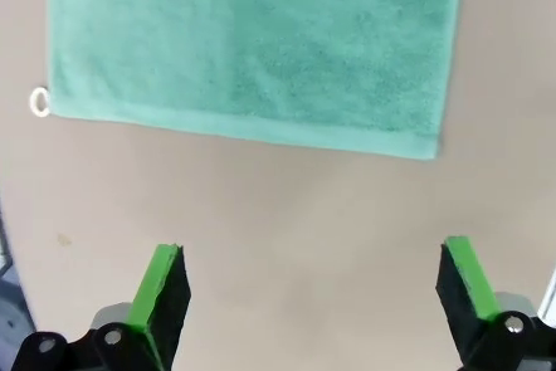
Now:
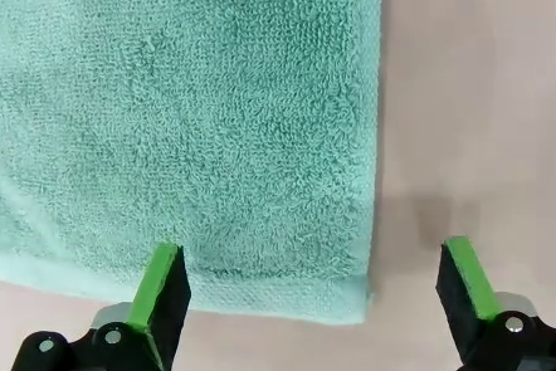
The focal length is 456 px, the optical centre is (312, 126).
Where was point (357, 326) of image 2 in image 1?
[430, 161]
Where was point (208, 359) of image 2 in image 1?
[346, 184]
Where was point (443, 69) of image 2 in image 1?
[478, 39]
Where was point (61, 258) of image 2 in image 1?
[279, 117]
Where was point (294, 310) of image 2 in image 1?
[401, 151]
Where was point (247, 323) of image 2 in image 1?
[375, 159]
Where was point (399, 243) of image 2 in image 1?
[454, 117]
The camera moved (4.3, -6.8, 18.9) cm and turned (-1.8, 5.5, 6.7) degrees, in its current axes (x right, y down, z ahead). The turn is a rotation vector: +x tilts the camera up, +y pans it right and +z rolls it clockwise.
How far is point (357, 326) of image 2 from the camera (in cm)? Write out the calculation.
In image 1: (430, 161)
Lens distortion: too large to triangulate
Estimated depth ≈ 16.7 cm
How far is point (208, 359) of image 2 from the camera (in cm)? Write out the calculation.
In image 1: (346, 184)
Lens distortion: too large to triangulate
Estimated depth ≈ 17.9 cm
